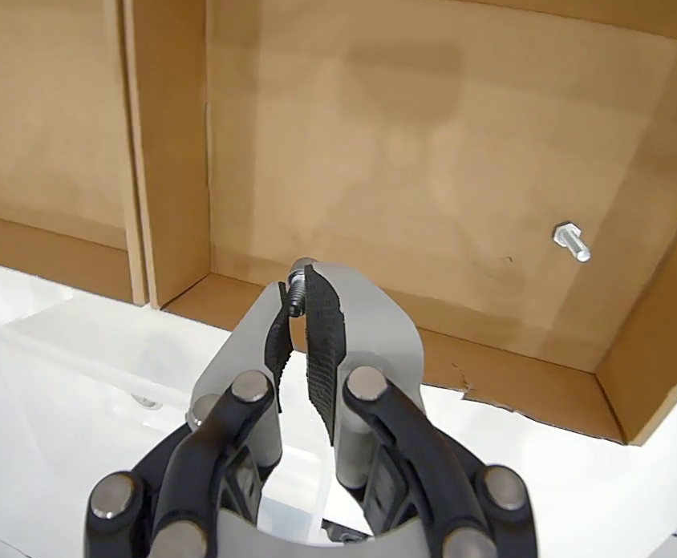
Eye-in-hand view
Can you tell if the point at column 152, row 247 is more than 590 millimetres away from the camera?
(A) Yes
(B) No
(B) No
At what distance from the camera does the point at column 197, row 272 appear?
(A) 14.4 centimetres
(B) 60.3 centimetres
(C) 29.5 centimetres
(C) 29.5 centimetres
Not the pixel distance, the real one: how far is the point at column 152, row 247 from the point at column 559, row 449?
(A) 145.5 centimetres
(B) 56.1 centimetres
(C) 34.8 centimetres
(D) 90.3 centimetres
(C) 34.8 centimetres
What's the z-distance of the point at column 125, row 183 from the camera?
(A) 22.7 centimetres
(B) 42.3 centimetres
(A) 22.7 centimetres
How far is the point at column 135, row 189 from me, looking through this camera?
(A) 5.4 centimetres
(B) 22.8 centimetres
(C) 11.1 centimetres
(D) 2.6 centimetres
(B) 22.8 centimetres
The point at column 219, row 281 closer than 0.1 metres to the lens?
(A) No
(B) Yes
(A) No
